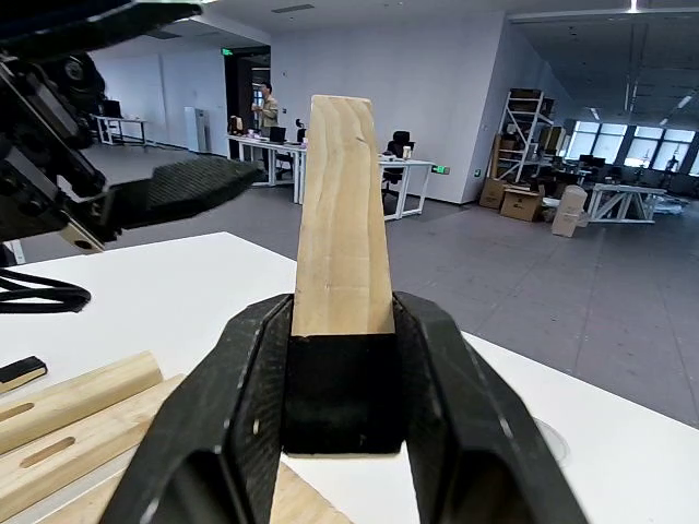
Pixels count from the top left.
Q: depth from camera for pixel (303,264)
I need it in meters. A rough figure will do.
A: About 0.10m from the camera.
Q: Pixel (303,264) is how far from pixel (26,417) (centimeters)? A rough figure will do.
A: Around 27cm.
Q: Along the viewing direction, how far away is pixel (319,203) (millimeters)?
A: Looks like 118mm.
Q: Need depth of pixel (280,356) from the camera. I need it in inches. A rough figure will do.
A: 3in, roughly.
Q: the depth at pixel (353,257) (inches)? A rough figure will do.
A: Close to 4in.
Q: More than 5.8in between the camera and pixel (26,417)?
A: yes
